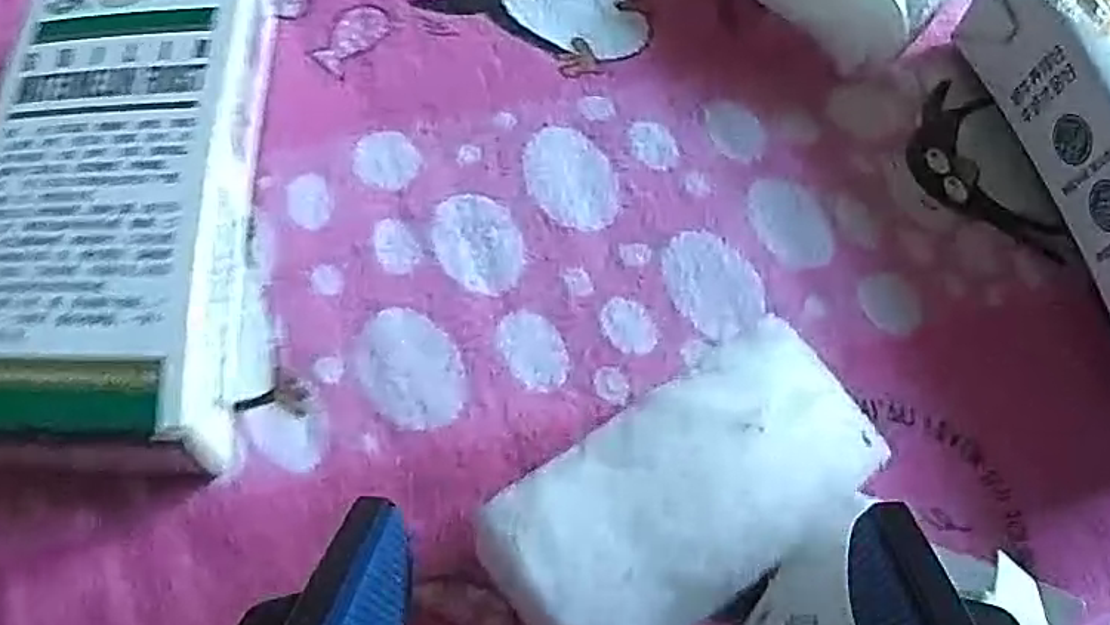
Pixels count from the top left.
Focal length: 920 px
Distance between the small box at (102, 301) and the white foam block at (611, 548) please
No need to be exact.

Looks like 9 centimeters.

More than 1.2 centimeters wide: is that true of the white foam block at (611, 548)? True or false?

True

how far away is the white foam block at (611, 548) from the camera in this shot
No need to be exact.

Maybe 12 centimeters.

What's the camera's distance to the small box at (102, 301)? No need to be exact.

Close to 13 centimeters.

